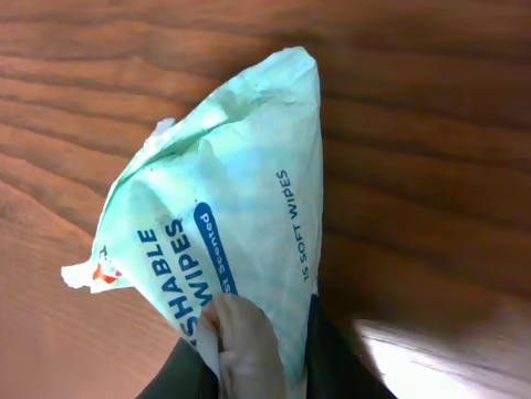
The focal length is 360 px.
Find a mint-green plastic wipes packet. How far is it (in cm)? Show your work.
Pixel: (209, 232)
Edge pixels: (180, 332), (312, 59)
Apparent span = √((312 − 180)² + (332 − 59)²) = 303 px
Physical span ≈ 6.4 cm
Depth = focal length × physical span / apparent span = 360 × 6.4 / 303 = 7.6 cm
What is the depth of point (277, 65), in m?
0.079
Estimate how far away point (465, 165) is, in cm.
8.1
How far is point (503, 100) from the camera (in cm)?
7.6
